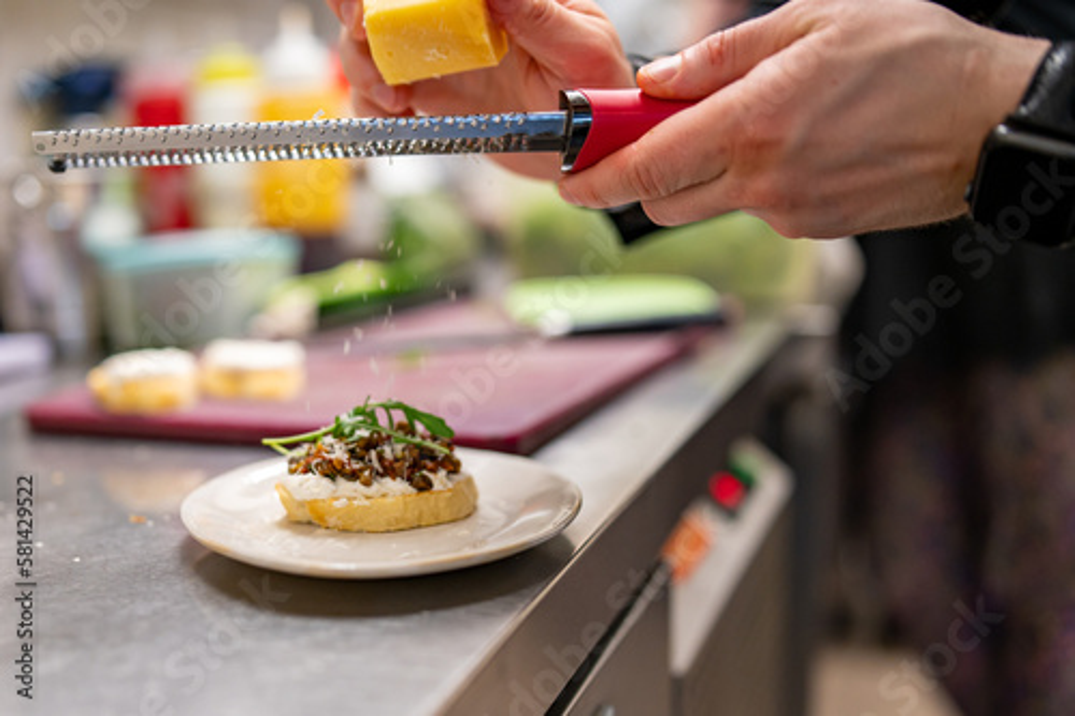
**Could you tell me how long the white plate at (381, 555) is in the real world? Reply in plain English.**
Around 160 mm long.

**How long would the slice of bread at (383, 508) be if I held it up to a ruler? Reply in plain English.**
I make the slice of bread at (383, 508) about 79 mm.

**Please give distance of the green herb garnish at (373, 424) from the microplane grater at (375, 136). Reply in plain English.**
It's about 129 mm.

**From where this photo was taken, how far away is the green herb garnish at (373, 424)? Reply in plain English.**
About 684 mm.

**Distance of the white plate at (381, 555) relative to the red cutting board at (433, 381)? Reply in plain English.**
Close to 377 mm.

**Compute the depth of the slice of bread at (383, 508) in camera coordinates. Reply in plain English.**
It's about 643 mm away.

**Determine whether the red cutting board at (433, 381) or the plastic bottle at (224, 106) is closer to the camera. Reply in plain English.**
The nearer one is the red cutting board.

